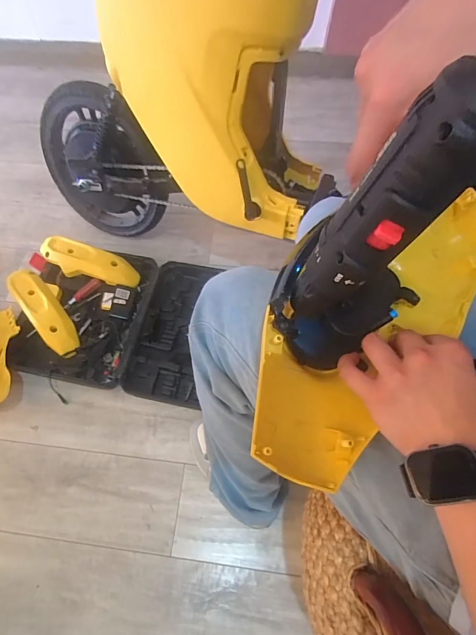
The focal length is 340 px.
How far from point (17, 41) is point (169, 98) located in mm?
1248

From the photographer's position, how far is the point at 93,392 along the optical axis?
836 millimetres

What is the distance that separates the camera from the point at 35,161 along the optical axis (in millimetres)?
1261

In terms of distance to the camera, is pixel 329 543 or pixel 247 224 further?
pixel 247 224

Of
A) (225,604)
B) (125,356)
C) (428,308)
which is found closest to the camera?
(428,308)

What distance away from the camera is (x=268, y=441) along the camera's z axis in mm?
294

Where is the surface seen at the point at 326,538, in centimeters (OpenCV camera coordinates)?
(12.2, 31.0, 43.7)

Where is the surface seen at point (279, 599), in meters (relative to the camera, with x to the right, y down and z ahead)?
(0.086, 0.584, 0.622)

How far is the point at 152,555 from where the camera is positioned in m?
0.651

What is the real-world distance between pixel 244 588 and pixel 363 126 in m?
0.790

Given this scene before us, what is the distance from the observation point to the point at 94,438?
779 millimetres

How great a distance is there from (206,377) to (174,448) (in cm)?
42.6

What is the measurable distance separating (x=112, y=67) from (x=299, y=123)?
91.6 cm

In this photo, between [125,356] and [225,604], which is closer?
[225,604]

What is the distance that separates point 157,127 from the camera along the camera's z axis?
780 mm

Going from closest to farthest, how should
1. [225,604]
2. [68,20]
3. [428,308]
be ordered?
[428,308]
[225,604]
[68,20]

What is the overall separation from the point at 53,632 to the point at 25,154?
1.445 meters

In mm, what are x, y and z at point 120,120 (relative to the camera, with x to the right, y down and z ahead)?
(-278, -435, 858)

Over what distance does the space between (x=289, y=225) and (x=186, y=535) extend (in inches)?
28.57

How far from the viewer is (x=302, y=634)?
0.585 metres

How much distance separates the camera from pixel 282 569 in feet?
2.129

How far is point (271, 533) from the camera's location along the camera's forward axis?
2.279 feet

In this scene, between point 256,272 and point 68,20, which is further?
point 68,20
